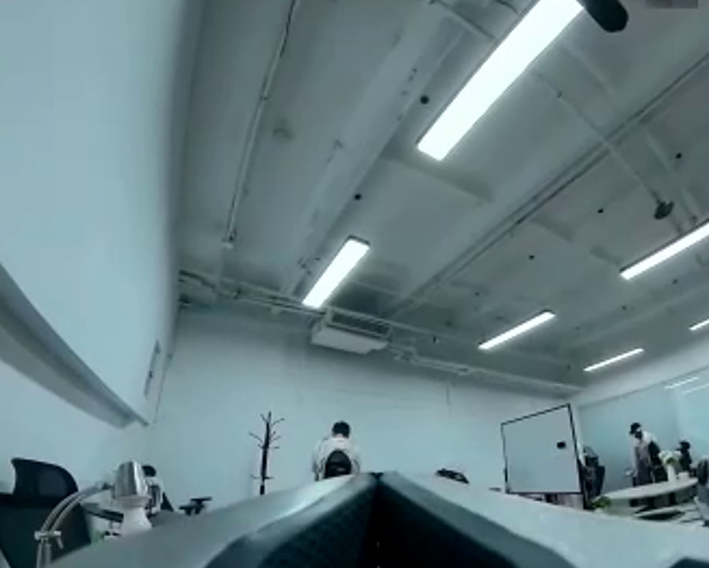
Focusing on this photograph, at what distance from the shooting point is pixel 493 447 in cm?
519.0

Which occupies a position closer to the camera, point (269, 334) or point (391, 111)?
point (391, 111)

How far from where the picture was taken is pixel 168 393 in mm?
3616

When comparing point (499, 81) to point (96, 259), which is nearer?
point (96, 259)

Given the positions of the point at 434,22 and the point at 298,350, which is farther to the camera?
the point at 298,350

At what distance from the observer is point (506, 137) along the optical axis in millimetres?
2444

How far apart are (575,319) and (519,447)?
10.804 feet

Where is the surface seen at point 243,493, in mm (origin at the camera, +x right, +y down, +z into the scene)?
(-1378, 2527, 3423)

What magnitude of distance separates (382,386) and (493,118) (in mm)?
3924

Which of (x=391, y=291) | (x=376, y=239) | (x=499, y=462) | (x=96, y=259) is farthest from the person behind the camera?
(x=499, y=462)

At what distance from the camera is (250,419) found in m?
3.886

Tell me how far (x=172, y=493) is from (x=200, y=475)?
1.293 feet

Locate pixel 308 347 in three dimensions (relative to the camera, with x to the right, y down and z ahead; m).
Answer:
(-0.669, 0.930, 4.679)

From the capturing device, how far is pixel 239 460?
359.2 centimetres

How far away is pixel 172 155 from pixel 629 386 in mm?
8185

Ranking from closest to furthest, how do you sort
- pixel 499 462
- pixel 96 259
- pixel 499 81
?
pixel 96 259 → pixel 499 81 → pixel 499 462

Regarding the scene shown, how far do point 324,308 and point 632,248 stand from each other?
432.2 centimetres

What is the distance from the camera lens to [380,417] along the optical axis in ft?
15.178

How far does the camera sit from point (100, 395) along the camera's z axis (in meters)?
1.926

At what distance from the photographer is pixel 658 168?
2519 millimetres

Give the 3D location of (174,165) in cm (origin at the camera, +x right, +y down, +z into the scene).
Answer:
(-129.9, -87.0, 217.1)

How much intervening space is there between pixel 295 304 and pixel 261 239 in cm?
111.2

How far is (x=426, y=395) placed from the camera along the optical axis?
5114 millimetres
